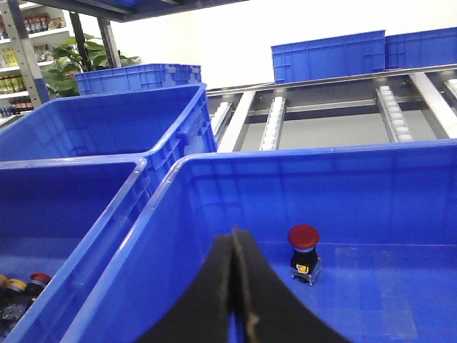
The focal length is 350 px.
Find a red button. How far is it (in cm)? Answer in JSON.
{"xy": [303, 236], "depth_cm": 43.8}
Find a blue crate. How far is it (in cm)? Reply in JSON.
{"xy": [353, 53], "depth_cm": 130.0}
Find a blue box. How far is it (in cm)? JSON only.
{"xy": [425, 48], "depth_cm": 146.2}
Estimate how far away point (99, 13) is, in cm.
183.7
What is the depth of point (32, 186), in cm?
58.0
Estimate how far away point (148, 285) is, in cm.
37.7
